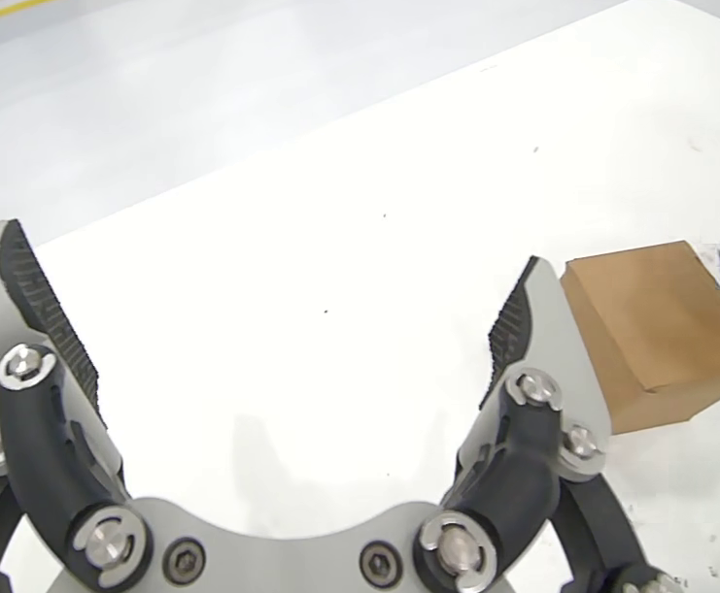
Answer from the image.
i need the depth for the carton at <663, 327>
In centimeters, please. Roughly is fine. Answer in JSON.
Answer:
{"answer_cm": 27}
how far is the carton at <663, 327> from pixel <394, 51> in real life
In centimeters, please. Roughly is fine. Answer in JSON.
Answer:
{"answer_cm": 170}
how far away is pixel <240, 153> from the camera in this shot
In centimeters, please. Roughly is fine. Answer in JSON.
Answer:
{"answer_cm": 135}
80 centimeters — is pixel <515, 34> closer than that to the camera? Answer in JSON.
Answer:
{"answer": false}
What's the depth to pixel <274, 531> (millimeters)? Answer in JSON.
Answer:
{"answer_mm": 275}
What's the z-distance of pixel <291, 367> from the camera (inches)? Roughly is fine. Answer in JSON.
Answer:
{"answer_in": 13}
